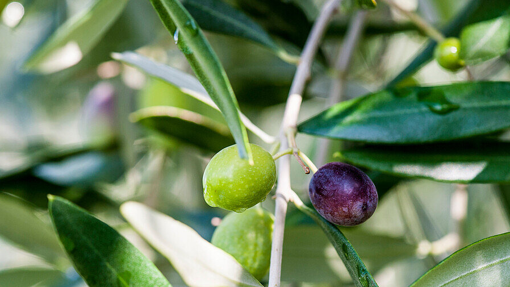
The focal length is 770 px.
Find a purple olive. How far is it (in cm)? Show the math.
Pixel: (343, 194)
Edges: (313, 175), (372, 213)
Size in pixels = √((372 − 313)² + (213 − 175)²) = 70 px
True size ≈ 1.9 cm
Distance from the camera = focal length × true size / size in pixels = 770 × 1.9 / 70 = 20.9 cm
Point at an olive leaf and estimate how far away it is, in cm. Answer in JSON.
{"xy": [198, 56], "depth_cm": 19.1}
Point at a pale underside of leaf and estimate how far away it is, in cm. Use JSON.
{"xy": [193, 256], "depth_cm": 19.0}
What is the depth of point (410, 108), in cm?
23.0
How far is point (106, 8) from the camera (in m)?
0.30
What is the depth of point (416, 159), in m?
0.23
